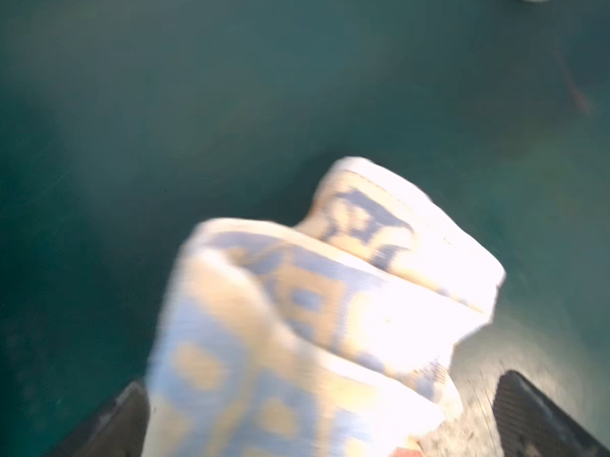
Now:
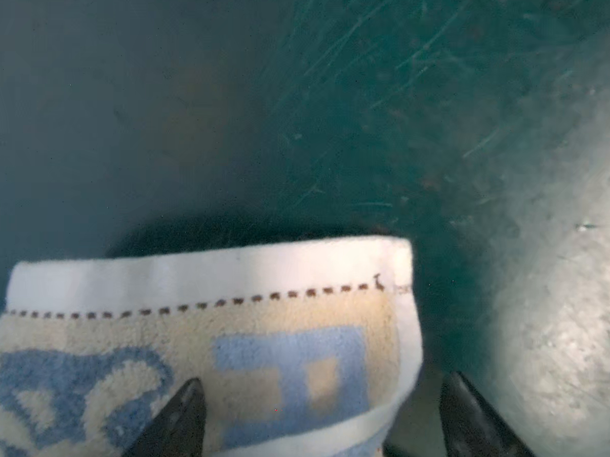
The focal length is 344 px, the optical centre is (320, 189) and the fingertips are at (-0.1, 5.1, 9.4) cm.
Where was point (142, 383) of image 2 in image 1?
[409, 240]
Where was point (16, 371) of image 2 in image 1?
[362, 198]
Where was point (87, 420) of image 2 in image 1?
[375, 238]
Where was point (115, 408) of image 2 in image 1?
[387, 243]
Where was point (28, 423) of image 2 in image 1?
[350, 220]
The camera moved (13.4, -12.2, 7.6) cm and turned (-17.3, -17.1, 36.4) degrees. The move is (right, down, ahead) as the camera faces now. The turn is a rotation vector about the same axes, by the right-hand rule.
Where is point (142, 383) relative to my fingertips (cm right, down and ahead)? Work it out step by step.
In image 1: (409, 240)
Lens distortion: small
Corrected for the turn = (409, 240) rotated by (17.3, 17.1, -36.4) degrees = (510, 32)
Shift in x = 510 - 142 = 368 px
Pixels from centre = 510 - 320 = 190 px
Depth = (focal length * move right - pixels from centre * move ahead) / shift = (344 * 13.4 - 190 * 7.6) / 368 = (4609.6 - 1444) / 368 = 3165.6 / 368 = 8.6 cm
Right of the camera ≈ -4.4 cm
Down from the camera ≈ 4.5 cm
Offset = (right, down, depth) - fingertips = (-4.4, 4.5, 8.6) - (-0.1, 5.1, 9.4) = (-4.3, -0.6, -0.8) cm
If I closed now, would that point be between the fingertips? maybe
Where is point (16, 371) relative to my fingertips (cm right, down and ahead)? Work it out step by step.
In image 1: (362, 198)
Lens distortion: small
Corrected for the turn = (362, 198) rotated by (17.3, 17.1, -36.4) degrees = (433, 28)
Shift in x = 433 - 16 = 417 px
Pixels from centre = 433 - 320 = 113 px
Depth = (focal length * move right - pixels from centre * move ahead) / shift = (344 * 13.4 - 113 * 7.6) / 417 = (4609.6 - 858.8) / 417 = 3750.8 / 417 = 9.0 cm
Right of the camera ≈ -8.0 cm
Down from the camera ≈ 4.4 cm
Offset = (right, down, depth) - fingertips = (-8.0, 4.4, 9.0) - (-0.1, 5.1, 9.4) = (-7.9, -0.7, -0.4) cm
If I closed now, would that point be between the fingertips? no
